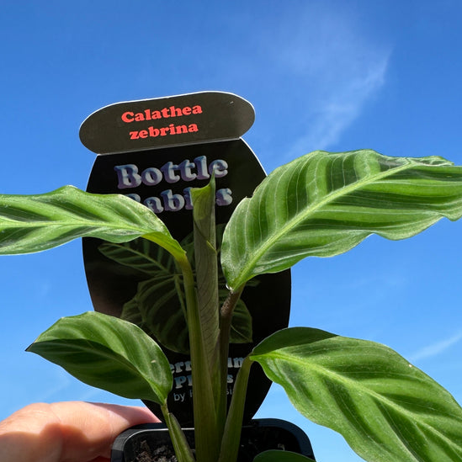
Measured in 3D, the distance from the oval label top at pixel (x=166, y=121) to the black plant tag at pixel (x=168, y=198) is 0.024 m.
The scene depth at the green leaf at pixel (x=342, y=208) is 0.265 m.
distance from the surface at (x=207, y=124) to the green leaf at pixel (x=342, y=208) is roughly 0.054 m
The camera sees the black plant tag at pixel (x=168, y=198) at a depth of 0.293 m.
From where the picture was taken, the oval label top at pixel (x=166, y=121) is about 0.291 m away.
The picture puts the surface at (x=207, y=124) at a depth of 0.289 m.
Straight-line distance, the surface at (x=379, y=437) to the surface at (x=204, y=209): 0.077 m.
